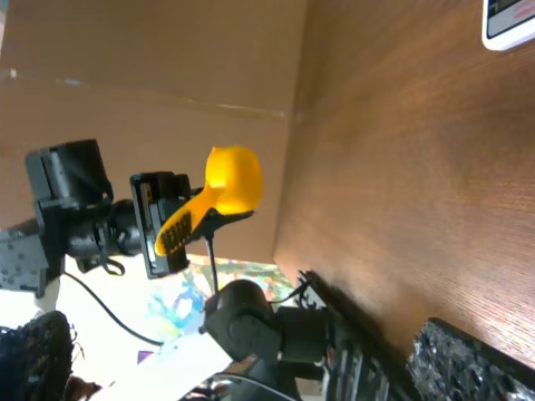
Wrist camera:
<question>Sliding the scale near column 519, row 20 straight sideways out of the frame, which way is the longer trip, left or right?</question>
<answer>Left</answer>
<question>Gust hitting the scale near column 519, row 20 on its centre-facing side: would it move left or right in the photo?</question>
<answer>Right</answer>
